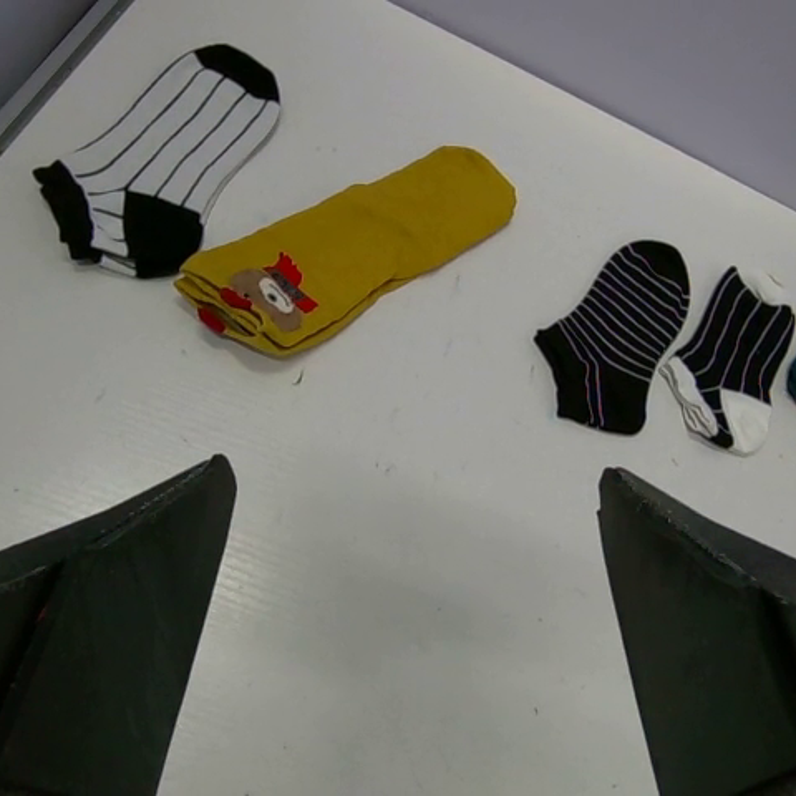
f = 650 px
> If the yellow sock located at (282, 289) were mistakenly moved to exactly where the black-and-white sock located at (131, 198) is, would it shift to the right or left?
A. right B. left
B
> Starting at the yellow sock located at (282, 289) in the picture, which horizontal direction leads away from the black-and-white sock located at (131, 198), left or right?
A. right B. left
A
